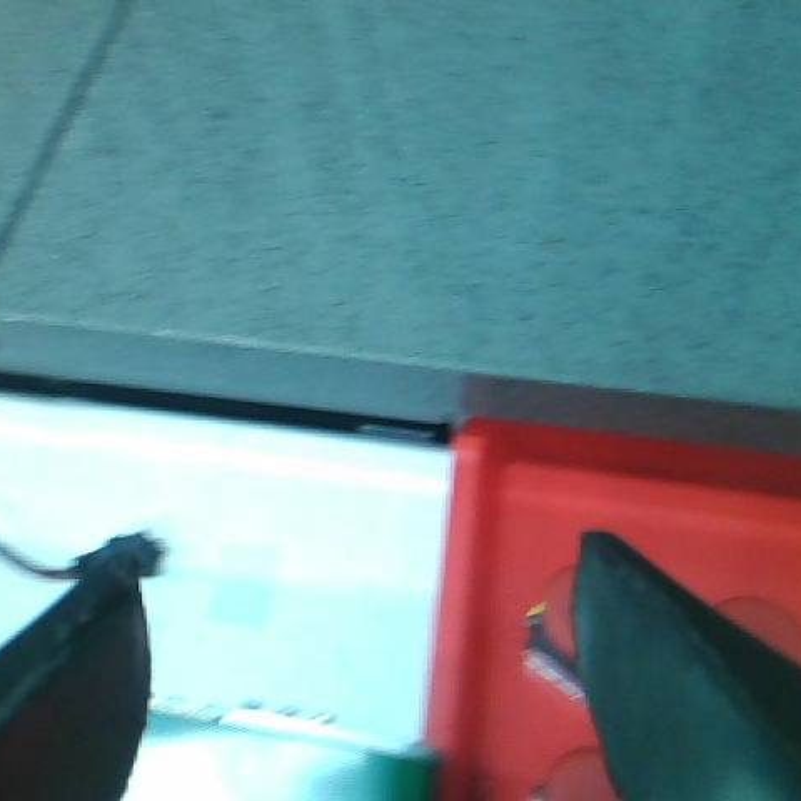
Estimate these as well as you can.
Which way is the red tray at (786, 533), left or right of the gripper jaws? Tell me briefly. Going by the photo, right.
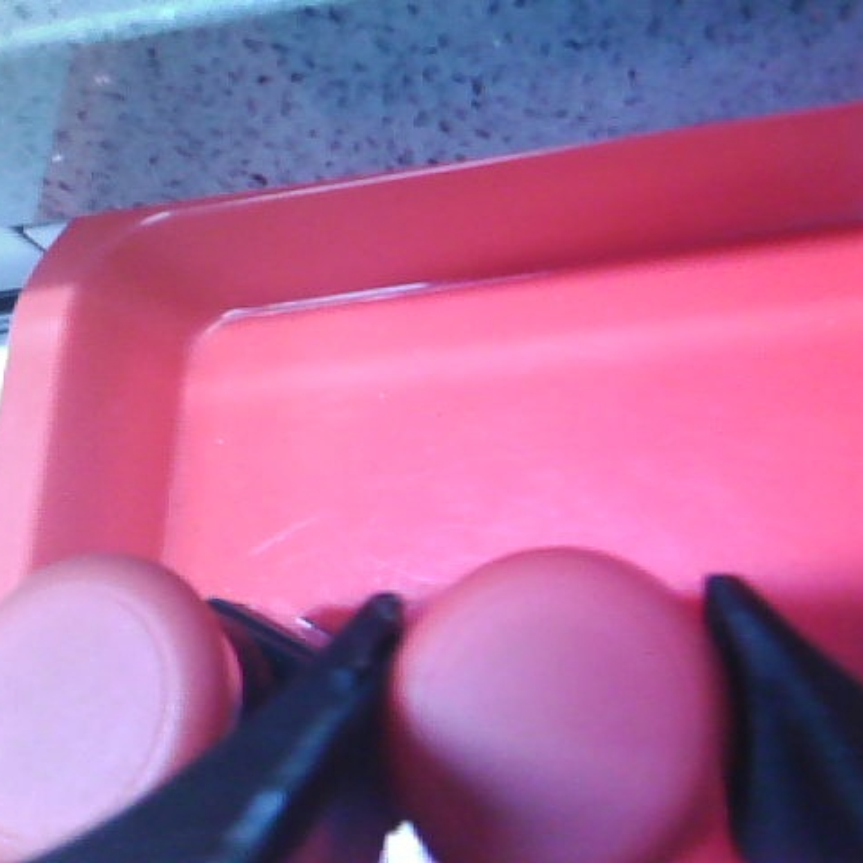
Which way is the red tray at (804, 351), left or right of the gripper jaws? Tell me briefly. Going by the photo, right.
